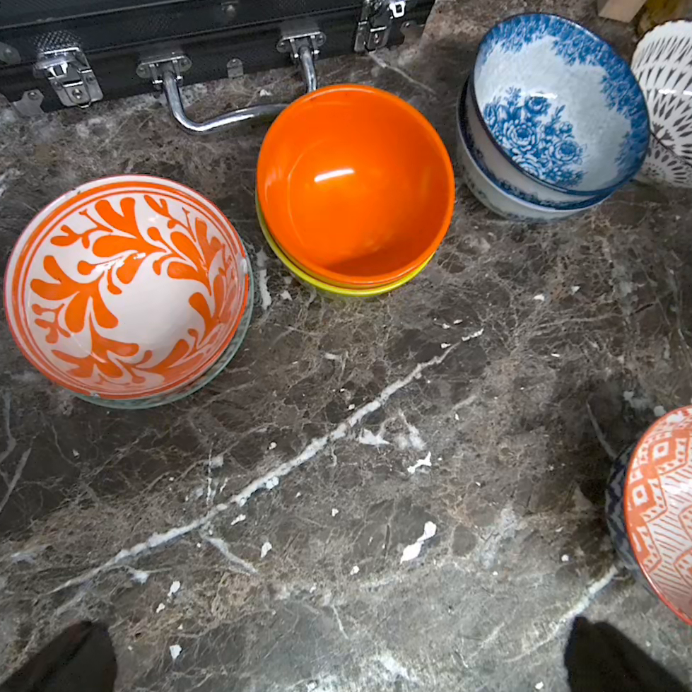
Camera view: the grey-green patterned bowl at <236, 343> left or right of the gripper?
left
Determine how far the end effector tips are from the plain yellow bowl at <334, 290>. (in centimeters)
approx. 19.2 centimeters
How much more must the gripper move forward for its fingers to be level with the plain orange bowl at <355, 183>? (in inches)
approx. 10.1 inches
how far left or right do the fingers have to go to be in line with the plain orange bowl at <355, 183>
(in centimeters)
right 1.1 centimeters
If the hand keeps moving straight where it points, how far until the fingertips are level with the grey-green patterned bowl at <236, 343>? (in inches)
approx. 6.3 inches
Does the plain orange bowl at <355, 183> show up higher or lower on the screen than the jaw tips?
higher
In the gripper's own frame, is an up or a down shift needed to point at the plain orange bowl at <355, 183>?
up
